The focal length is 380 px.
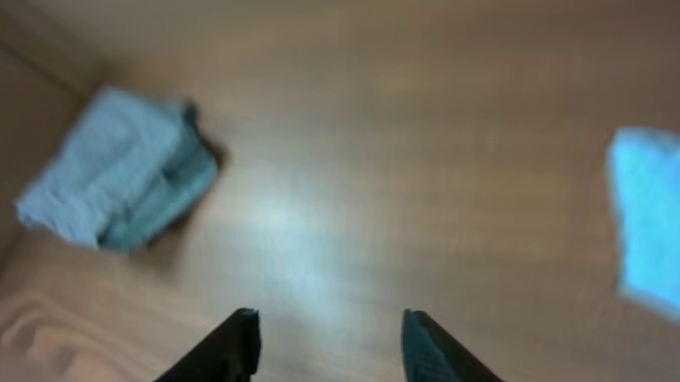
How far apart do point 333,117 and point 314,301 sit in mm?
263

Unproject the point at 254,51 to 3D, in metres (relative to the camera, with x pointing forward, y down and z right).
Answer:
(0.700, -0.260, -0.161)

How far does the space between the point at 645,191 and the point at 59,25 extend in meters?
1.078

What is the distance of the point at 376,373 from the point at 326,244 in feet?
0.516

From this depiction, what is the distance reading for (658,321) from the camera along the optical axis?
0.324 metres

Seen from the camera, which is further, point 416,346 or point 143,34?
point 143,34

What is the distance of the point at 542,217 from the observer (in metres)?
0.391

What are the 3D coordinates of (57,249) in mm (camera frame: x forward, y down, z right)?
(703, 111, -538)

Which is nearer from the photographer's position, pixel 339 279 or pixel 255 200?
pixel 339 279

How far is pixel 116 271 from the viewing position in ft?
2.006

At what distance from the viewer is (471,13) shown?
1.747 feet

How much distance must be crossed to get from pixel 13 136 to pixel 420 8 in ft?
2.742

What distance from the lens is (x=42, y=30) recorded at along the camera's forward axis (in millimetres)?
791

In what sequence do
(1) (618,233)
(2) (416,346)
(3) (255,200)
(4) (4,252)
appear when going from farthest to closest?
(4) (4,252)
(3) (255,200)
(1) (618,233)
(2) (416,346)

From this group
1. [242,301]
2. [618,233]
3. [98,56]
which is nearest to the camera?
[618,233]

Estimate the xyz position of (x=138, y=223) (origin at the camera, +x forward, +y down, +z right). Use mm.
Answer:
(553, 48, -299)

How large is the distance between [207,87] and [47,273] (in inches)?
17.98

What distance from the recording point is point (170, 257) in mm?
575

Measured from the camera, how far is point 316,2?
61.9cm

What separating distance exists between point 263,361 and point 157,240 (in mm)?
285

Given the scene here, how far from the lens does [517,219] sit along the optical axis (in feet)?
1.313

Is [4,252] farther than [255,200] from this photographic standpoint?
Yes

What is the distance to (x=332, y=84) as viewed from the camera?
585 millimetres
